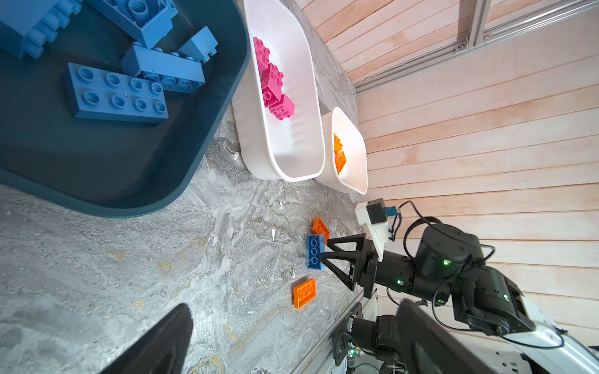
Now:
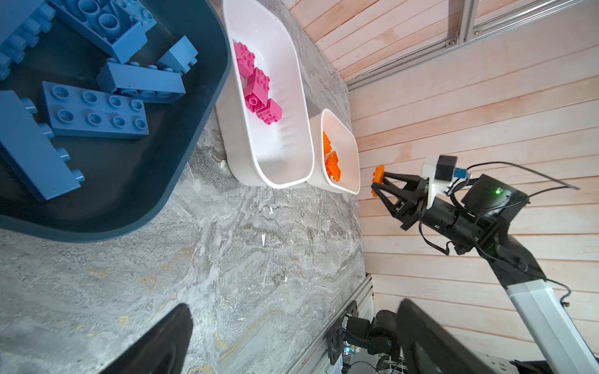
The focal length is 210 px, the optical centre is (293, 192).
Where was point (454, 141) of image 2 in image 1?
[462, 145]
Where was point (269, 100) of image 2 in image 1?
[282, 95]
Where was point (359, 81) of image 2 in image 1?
[367, 83]
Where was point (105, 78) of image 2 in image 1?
[129, 61]
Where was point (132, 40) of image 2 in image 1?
[159, 25]
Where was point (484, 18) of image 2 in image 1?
[494, 23]
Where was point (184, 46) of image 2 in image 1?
[205, 36]
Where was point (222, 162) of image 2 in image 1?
[236, 154]
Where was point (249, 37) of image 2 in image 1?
[264, 32]
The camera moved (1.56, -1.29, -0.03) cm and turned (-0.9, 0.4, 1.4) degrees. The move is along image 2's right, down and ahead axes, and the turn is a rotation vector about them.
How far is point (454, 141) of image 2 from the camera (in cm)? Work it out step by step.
In image 1: (462, 145)
Lens distortion: small
Corrected for the turn = (462, 145) rotated by (0.9, -0.4, -1.4) degrees = (459, 138)
Shift in x = 459 - 454 = 5 px, too small to triangulate
Estimated depth ~ 70.0 cm
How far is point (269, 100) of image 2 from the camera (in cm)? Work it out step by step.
In image 1: (282, 95)
Lens distortion: small
Corrected for the turn = (282, 95) rotated by (0.9, -0.4, -1.4) degrees = (278, 91)
Shift in x = 278 - 269 = 9 px, too small to triangulate
Estimated depth ~ 34.9 cm
